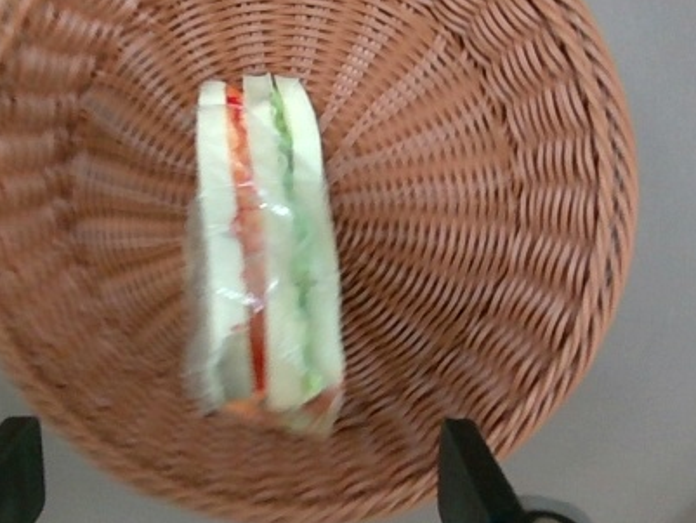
Does the basket at (518, 186) fall at a range of less than 10 centimeters from the camera? Answer yes or no.

no

Estimate how far from the lens point (584, 504) is.

approximately 37.4 centimeters

For my depth test, please say which of point (521, 489) and point (164, 183) is the farther object.

point (521, 489)

What depth would a depth sensor at the camera report for point (96, 46)?

approximately 30.0 centimeters

depth of point (405, 106)

approximately 31.2 centimeters

Could you work out the distance between the basket at (518, 186) and point (96, 46)?

approximately 20.8 centimeters

Where along the depth axis is point (438, 296), counting from the camera?

approximately 33.4 centimeters

